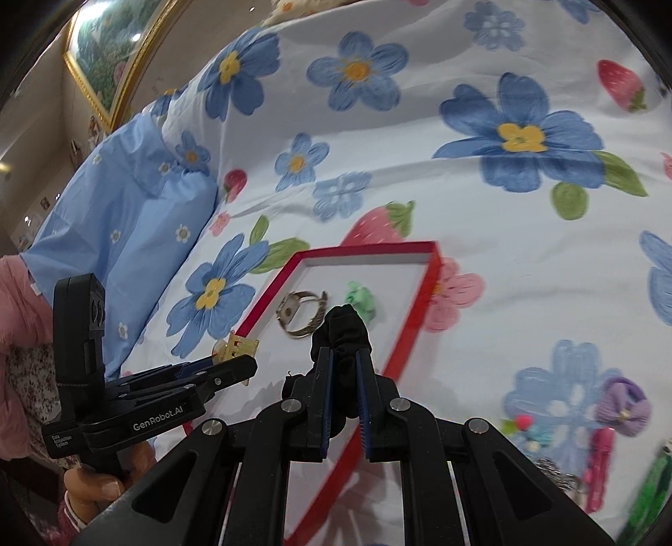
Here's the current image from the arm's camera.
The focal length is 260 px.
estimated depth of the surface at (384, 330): 23.0 cm.
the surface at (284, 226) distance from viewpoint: 45.6 cm.
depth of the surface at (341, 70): 34.1 cm.
